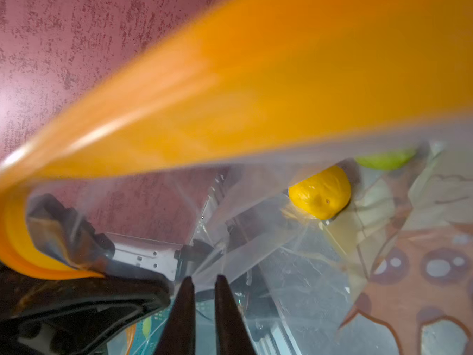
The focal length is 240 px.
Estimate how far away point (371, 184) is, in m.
0.293
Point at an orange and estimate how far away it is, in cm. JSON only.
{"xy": [320, 195], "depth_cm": 29.9}
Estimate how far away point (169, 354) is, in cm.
6.0
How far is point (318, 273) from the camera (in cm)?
32.9
